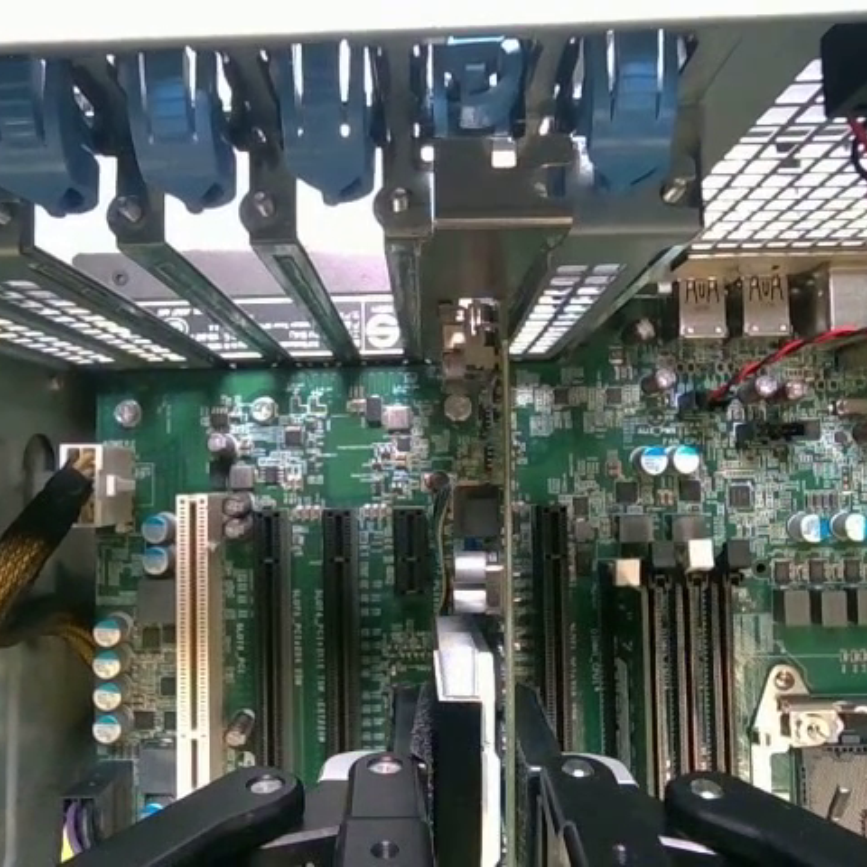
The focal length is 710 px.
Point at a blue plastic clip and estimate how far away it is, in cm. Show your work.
Pixel: (327, 109)
Edge pixels: (282, 126), (370, 119)
Apparent size = √((370 - 282)² + (126 - 119)²) = 88 px
Actual size ≈ 1.2 cm
Distance = focal length · actual size / apparent size = 710 · 1.2 / 88 = 9.7 cm
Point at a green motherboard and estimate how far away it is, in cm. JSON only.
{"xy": [358, 452], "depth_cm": 21.5}
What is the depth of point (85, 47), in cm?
6.7
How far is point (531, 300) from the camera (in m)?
0.140
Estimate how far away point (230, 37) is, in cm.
6.6
